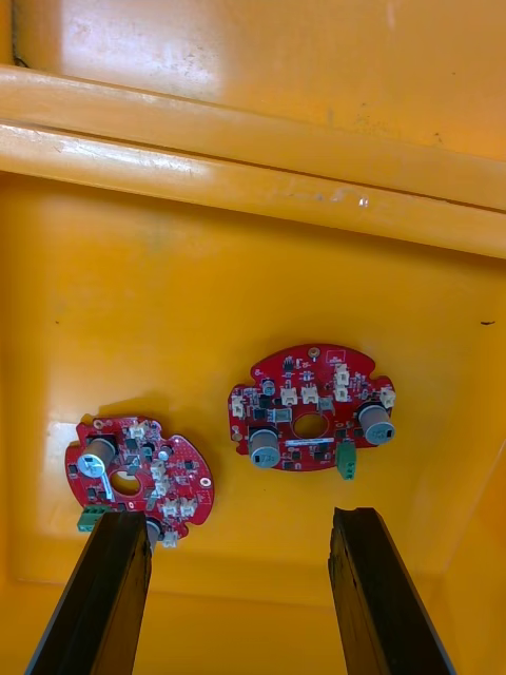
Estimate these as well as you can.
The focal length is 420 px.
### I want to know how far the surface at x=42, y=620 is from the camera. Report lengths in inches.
It's about 10.8 inches away.

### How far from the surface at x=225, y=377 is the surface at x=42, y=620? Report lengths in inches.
Approximately 8.4 inches.

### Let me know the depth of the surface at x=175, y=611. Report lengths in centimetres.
That's 28.7 centimetres.

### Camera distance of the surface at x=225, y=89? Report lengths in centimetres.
18.5 centimetres or so.

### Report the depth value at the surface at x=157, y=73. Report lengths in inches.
Depth: 7.2 inches.

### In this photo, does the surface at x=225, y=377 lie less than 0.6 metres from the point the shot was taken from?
Yes.

